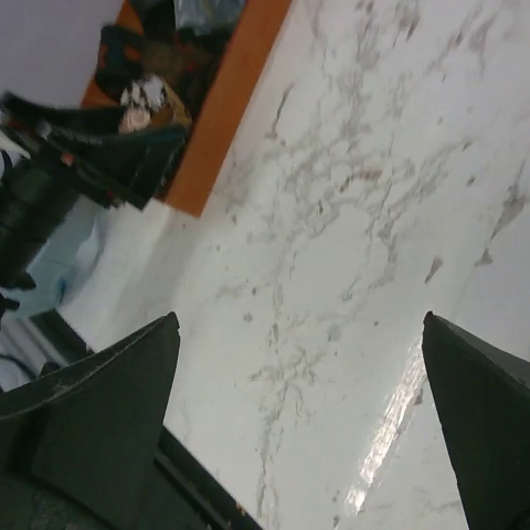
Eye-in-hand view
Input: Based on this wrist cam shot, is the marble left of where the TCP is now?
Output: No
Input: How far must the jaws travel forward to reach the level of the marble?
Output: Around 7.6 inches forward.
